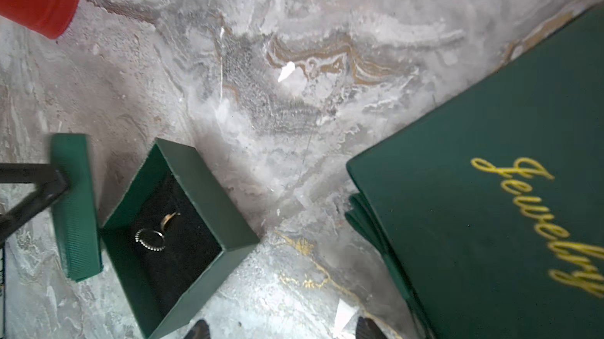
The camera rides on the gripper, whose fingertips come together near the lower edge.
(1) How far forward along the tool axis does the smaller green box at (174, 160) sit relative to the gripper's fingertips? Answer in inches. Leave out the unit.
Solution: 3
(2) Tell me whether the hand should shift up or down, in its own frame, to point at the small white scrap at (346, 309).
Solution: down
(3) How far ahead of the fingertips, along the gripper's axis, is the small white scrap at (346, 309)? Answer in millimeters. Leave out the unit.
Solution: 30
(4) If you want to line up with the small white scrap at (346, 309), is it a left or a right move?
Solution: right
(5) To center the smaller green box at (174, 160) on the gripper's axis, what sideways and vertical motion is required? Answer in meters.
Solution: 0.07 left / 0.03 up
